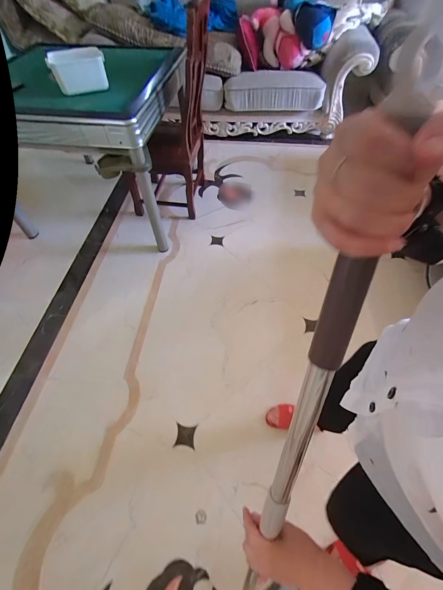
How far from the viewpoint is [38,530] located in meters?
0.907

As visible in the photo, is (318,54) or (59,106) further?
(318,54)

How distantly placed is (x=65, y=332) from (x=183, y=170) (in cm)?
105.9

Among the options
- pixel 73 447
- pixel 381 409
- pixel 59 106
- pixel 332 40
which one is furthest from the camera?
pixel 332 40

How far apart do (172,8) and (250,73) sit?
24.95 inches

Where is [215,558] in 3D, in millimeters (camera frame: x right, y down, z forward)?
(-20, 857, 848)

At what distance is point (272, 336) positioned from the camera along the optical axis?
130.6 cm

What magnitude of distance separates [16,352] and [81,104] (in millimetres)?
1144

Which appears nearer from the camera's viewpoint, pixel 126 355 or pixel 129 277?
pixel 126 355

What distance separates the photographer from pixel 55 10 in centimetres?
172.3

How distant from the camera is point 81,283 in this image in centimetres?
149.9

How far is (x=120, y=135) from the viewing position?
1.023 metres

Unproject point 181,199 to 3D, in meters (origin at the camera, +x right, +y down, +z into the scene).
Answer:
(-0.282, -0.670, 1.817)

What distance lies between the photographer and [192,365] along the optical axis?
1.139 m

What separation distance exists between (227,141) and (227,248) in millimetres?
1142

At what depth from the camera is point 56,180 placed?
1843 mm

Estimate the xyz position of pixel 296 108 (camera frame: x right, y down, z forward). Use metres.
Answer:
(0.564, -1.404, 1.955)

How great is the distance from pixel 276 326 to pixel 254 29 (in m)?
1.933

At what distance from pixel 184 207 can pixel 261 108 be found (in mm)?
1030

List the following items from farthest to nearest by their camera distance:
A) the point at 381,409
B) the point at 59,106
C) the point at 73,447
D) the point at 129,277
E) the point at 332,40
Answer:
the point at 332,40, the point at 129,277, the point at 59,106, the point at 73,447, the point at 381,409

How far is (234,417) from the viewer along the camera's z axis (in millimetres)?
1082

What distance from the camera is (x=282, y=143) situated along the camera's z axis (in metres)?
2.194

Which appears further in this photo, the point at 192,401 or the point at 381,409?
the point at 192,401
